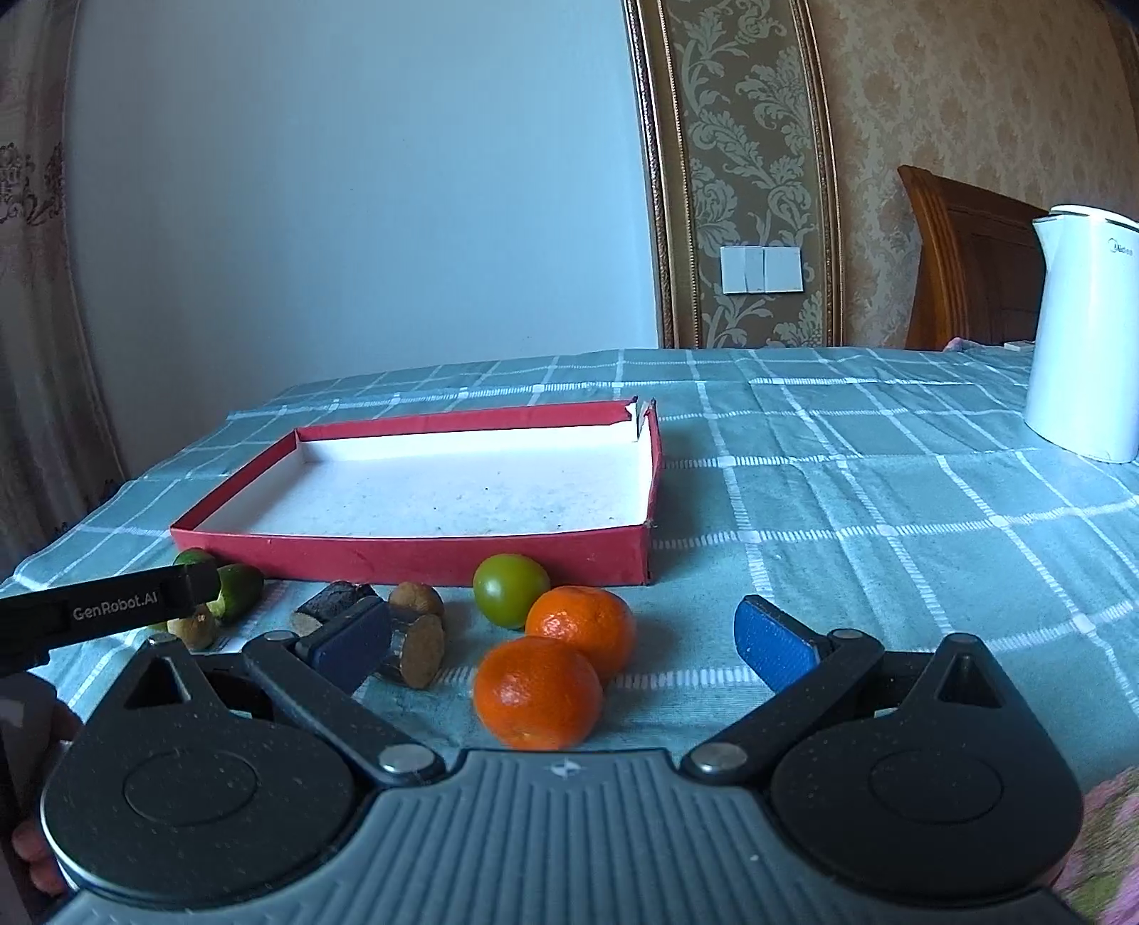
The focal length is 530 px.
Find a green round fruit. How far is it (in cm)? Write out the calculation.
Location: (507, 583)
Edge pixels: (486, 616), (528, 558)
Span in the image = sqrt((528 - 486)**2 + (616 - 558)**2) = 72 px
Physical span ~ 3.2 cm
Depth = focal length * physical span / span in the image = 530 * 3.2 / 72 = 23.6 cm
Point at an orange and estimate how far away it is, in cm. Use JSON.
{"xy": [535, 689], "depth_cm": 15.6}
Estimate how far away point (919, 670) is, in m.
0.074
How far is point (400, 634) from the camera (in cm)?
19.1
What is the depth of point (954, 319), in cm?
85.7
